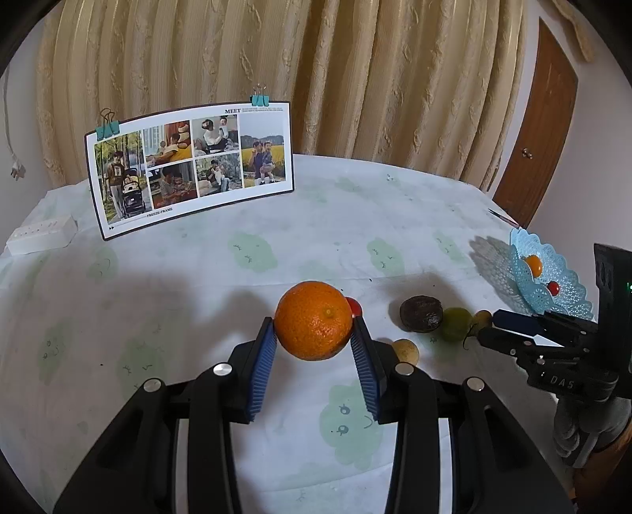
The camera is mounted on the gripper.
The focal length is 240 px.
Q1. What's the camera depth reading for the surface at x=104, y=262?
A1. 202 millimeters

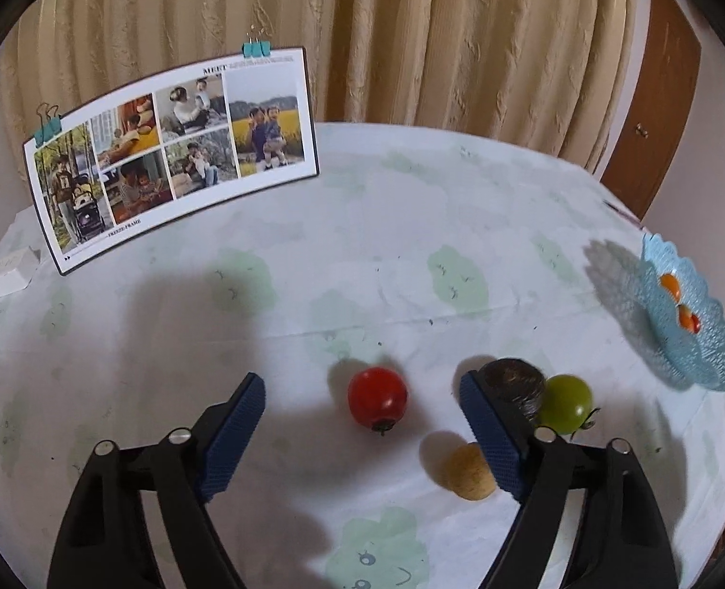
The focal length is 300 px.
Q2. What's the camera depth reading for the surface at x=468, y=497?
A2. 97 millimeters

